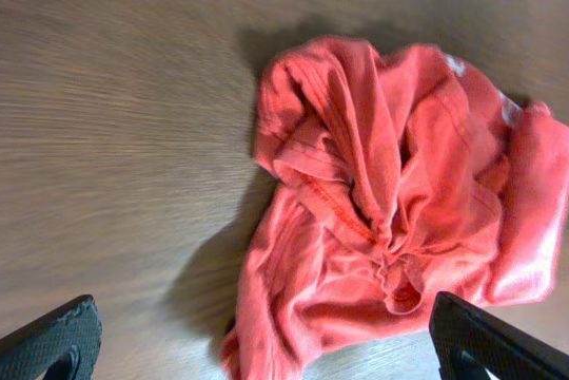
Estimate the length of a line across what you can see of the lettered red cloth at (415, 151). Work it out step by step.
True size ≈ 20.3 cm
Endpoints: (390, 335), (430, 47)
Size in the image = √((430 - 390)² + (335 - 47)²) = 291 px
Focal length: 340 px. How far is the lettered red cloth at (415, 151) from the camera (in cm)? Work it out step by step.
Distance = focal length · true size / size in the image = 340 · 20.3 / 291 = 23.7 cm
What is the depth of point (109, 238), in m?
0.160
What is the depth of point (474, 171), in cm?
28.3
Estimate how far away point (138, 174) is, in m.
0.164
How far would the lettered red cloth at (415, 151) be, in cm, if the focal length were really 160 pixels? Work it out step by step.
Distance = focal length · true size / size in the image = 160 · 20.3 / 291 = 11.2 cm
